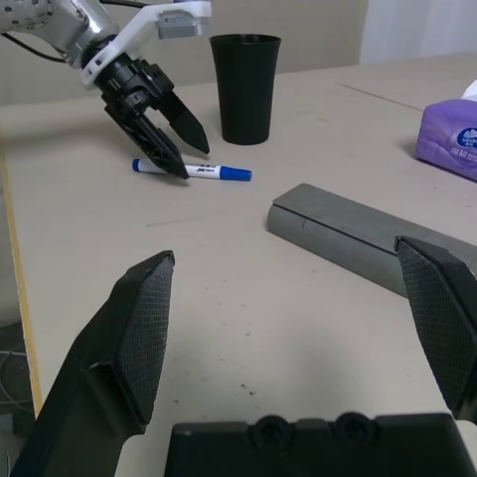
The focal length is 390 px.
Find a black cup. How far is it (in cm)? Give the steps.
Position in the image: (243, 88)
Endpoints: (245, 34), (245, 145)
Span in pixels = 145 - 34 = 111 px
Actual span ~ 13.7 cm
Depth = focal length * actual span / span in pixels = 390 * 13.7 / 111 = 48.1 cm
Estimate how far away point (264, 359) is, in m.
0.226
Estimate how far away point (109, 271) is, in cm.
28.8
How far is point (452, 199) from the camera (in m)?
0.385
